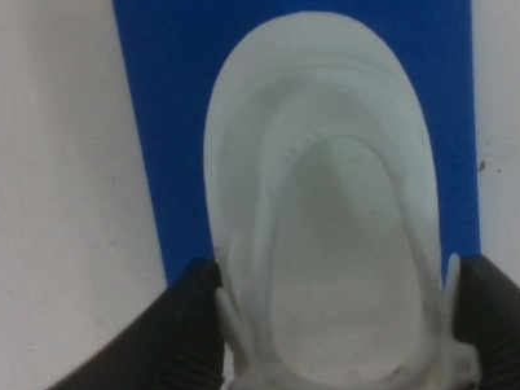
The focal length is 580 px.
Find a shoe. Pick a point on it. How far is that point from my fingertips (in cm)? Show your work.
Where the fingertips would meet: pixel (341, 304), depth ≈ 11.9 cm
Shoe: pixel (335, 307), depth ≈ 15.4 cm
Ahead = object depth - fingertip depth = 15.4 - 11.9 = 3.5 cm
Right of the fingertips ≈ 0.0 cm
Down from the fingertips ≈ 0.9 cm
Straight-line distance = sqrt(ahead^2 + right^2 + down^2) = sqrt(3.5^2 + 0.0^2 + 0.9^2) = 3.6 cm
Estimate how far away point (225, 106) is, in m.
0.165
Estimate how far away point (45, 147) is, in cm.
18.0
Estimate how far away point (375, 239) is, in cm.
15.4
